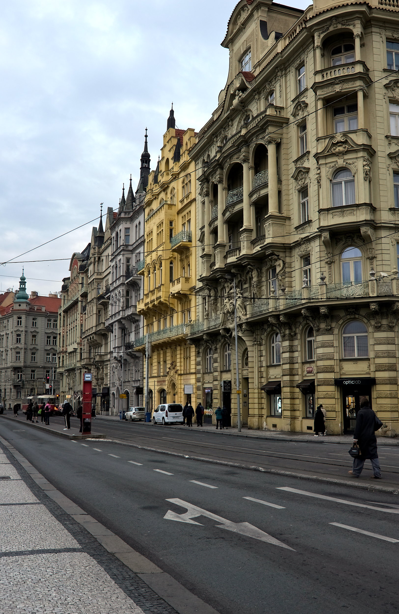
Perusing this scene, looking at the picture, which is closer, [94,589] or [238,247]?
[94,589]

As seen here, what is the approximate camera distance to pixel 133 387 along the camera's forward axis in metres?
67.6

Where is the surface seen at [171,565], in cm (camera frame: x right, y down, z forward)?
(-29, 273, 622)

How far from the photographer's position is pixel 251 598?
5195 millimetres

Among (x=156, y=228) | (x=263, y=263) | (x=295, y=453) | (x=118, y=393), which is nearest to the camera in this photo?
(x=295, y=453)

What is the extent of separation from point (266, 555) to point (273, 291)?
2946 centimetres

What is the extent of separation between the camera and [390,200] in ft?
98.9

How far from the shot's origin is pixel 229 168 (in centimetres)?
4134

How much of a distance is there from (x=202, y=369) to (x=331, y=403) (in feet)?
60.5

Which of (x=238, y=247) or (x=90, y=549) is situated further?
(x=238, y=247)

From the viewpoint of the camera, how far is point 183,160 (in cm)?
5478

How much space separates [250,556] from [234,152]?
36121 millimetres

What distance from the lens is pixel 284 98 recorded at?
35.6 metres

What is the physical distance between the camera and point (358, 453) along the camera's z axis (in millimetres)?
12086

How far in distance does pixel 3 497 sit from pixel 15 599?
18.6 feet

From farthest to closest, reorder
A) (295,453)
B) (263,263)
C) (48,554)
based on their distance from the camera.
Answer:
1. (263,263)
2. (295,453)
3. (48,554)

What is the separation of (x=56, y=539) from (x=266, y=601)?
284 centimetres

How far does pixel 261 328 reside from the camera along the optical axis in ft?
120

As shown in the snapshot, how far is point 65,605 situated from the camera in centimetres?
462

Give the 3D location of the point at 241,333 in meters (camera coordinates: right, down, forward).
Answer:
(2.74, 1.74, 38.16)

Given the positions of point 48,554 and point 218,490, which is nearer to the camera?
point 48,554

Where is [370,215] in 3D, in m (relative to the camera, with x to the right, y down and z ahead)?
(8.58, -4.57, 29.52)

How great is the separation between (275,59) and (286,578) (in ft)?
115
